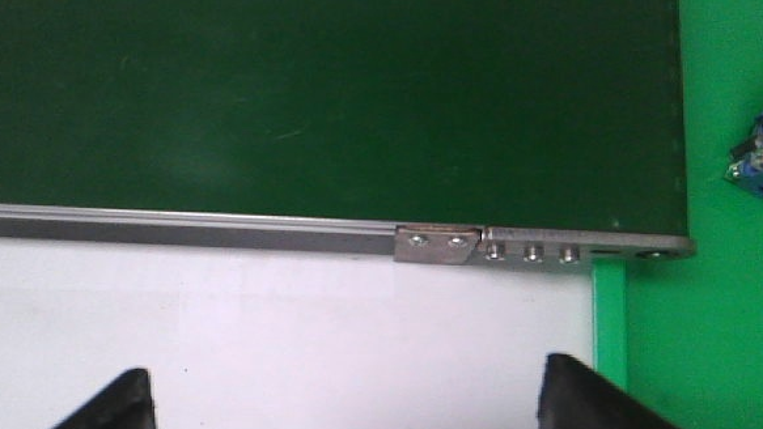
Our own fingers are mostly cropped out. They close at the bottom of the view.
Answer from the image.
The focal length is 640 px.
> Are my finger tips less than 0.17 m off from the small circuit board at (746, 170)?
no
